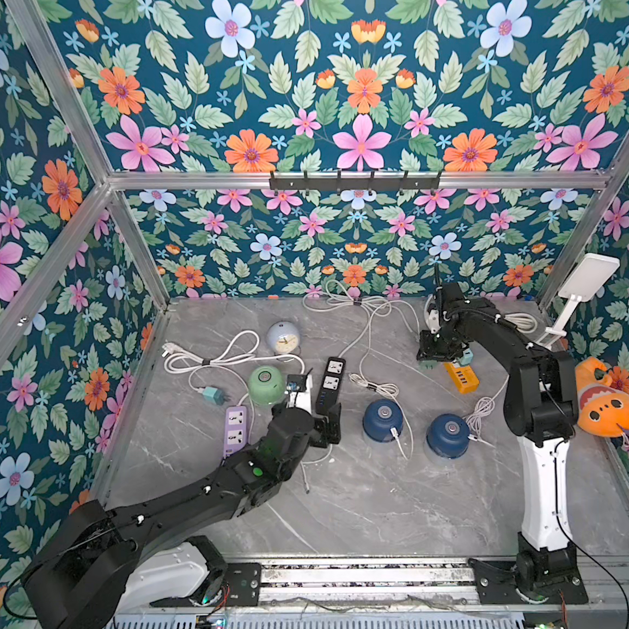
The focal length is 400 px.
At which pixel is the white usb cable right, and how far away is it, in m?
(389, 388), 1.009 m
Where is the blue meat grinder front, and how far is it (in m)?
(447, 434), 0.832 m
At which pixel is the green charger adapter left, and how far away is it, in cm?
(214, 396), 97.2 cm
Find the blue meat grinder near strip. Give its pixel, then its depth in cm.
(380, 417), 85.7 cm
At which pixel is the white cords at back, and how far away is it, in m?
(334, 297), 1.224 m
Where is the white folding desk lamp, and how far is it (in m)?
(591, 273), 0.838 m
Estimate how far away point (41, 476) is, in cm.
76.8
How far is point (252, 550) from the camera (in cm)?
79.7
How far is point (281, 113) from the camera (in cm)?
84.5
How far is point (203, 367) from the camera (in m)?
1.06
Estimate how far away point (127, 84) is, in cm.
80.0
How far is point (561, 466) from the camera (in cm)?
63.1
